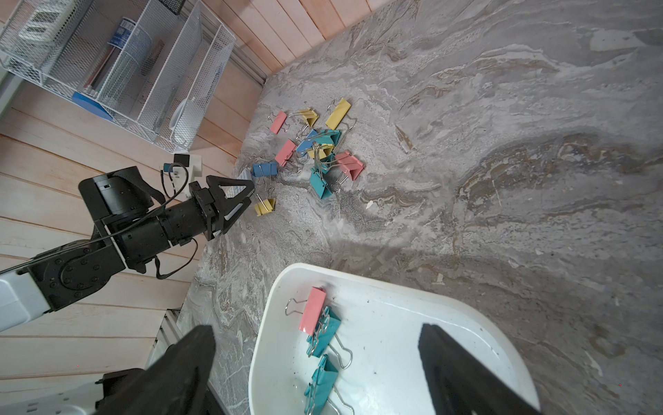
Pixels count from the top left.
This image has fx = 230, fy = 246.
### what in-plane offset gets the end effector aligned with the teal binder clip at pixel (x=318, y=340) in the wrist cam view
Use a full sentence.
The end effector points straight at the teal binder clip at pixel (x=318, y=340) after shifting 1 mm to the left and 165 mm down.

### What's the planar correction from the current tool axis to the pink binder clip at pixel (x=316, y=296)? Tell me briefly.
It's 4 mm to the left and 138 mm down.

